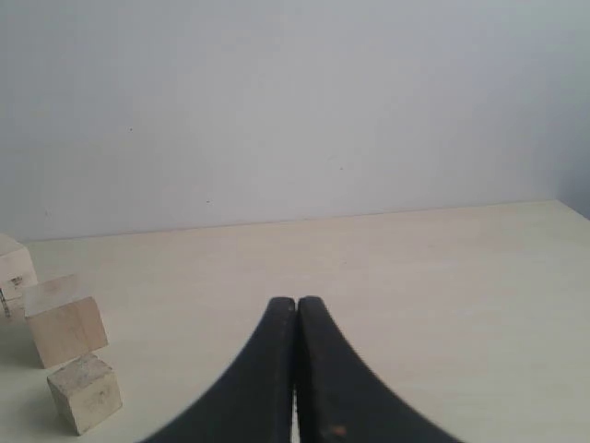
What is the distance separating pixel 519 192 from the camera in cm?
68.9

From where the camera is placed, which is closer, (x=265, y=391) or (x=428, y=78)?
(x=265, y=391)

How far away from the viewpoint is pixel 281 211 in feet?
2.255

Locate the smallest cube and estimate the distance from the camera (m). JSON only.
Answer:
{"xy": [84, 395], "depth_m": 0.358}

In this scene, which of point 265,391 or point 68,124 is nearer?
point 265,391

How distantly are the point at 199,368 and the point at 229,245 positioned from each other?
0.232m

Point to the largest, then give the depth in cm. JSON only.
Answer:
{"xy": [14, 271], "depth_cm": 54.4}

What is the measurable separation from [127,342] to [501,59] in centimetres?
57.0

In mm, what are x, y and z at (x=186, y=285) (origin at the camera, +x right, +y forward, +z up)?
(-130, 554, -100)

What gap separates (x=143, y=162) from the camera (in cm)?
64.5

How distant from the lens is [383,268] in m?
0.552

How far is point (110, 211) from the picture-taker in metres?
0.677

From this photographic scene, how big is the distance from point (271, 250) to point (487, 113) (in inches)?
13.92

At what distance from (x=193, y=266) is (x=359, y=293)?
0.221m

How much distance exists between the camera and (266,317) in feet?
0.335

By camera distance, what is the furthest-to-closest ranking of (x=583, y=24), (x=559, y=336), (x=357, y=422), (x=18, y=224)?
(x=18, y=224) → (x=583, y=24) → (x=559, y=336) → (x=357, y=422)

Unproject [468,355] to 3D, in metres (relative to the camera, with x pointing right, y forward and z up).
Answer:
(0.158, 0.413, -0.138)

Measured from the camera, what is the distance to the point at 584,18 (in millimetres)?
585

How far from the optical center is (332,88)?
61.0 centimetres
